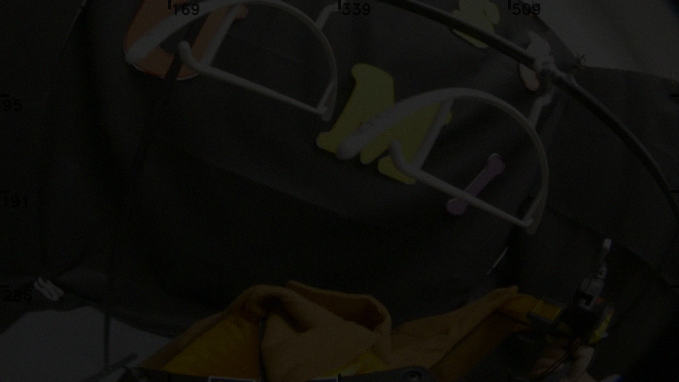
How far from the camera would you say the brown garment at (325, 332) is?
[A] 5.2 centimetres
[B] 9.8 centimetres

B

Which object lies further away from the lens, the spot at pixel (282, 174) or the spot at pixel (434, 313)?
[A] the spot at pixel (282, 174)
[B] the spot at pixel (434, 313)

B

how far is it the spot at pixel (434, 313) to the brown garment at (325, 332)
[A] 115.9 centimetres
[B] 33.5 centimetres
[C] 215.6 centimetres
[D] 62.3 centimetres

A

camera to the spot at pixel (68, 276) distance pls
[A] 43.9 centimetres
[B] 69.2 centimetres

B

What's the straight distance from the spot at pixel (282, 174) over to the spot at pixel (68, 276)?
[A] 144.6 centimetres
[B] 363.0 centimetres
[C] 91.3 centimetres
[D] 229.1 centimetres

C

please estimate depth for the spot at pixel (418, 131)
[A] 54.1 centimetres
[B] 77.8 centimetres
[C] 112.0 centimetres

B

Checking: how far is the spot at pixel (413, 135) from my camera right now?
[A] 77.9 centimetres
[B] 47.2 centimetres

A

